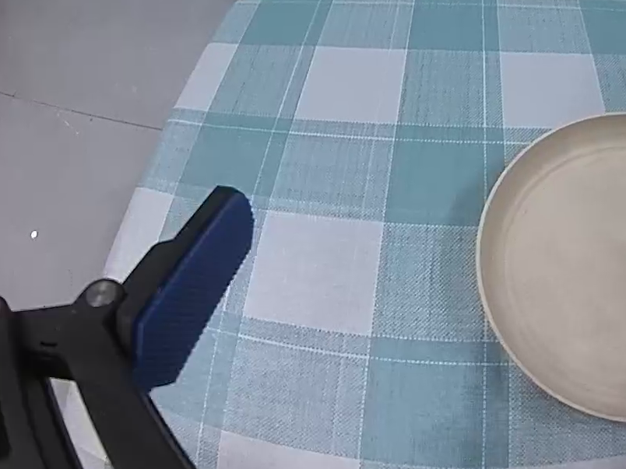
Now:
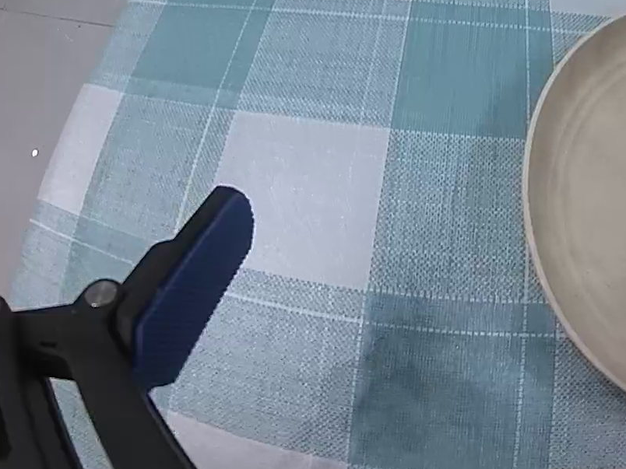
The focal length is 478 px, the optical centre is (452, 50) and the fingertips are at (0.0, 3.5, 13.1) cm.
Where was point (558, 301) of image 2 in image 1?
[505, 339]
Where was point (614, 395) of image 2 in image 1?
[556, 407]
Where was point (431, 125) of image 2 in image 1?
[414, 218]
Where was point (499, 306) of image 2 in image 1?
[465, 344]
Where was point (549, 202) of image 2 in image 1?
[498, 270]
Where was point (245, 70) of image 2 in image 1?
[272, 180]
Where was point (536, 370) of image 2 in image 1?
[495, 389]
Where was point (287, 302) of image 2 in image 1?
[313, 346]
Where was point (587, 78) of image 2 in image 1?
[527, 179]
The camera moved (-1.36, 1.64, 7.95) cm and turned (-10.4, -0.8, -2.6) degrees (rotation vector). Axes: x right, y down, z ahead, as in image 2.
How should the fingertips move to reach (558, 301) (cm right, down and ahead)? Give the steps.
Match in image 1: (505, 339)
Lens distortion: too large to triangulate
Depth ≈ 14.8 cm
Right of the camera ≈ 3.7 cm
Down from the camera ≈ 8.8 cm
Offset = (right, down, depth) − fingertips = (3.7, 8.8, 14.8) − (0.0, 3.5, 13.1) = (3.7, 5.3, 1.7) cm
If I closed now, would that point be between the fingertips? no
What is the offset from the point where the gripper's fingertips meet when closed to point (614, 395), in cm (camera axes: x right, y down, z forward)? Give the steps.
Match in image 1: (556, 407)
Lens distortion: too large to triangulate
Depth ≈ 13.9 cm
Right of the camera ≈ 6.2 cm
Down from the camera ≈ 13.2 cm
Offset = (right, down, depth) − fingertips = (6.2, 13.2, 13.9) − (0.0, 3.5, 13.1) = (6.2, 9.7, 0.8) cm
If I closed now, would that point be between the fingertips? no
